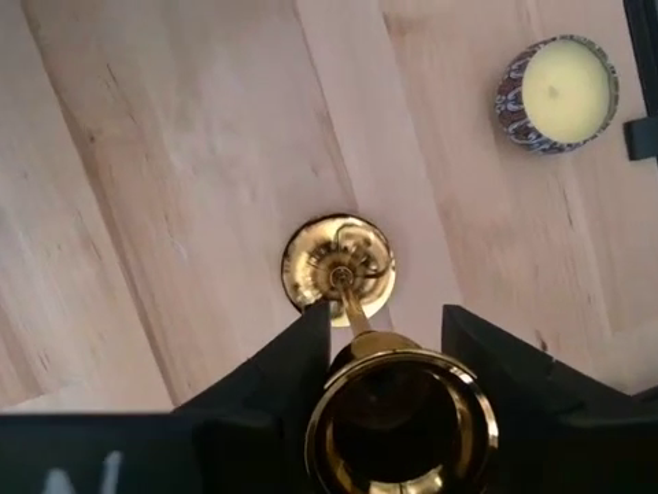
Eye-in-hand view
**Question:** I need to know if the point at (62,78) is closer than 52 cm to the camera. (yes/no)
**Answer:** Yes.

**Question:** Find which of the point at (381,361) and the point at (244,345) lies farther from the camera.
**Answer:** point at (244,345)

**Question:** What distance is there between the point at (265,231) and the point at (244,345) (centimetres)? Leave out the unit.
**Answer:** 6.8

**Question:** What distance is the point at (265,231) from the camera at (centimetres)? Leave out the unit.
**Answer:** 26.0

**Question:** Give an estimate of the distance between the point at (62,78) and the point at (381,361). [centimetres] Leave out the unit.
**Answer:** 25.3

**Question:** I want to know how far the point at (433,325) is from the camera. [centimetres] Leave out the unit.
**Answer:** 27.4

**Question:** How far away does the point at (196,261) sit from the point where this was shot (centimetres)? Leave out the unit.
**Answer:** 25.8

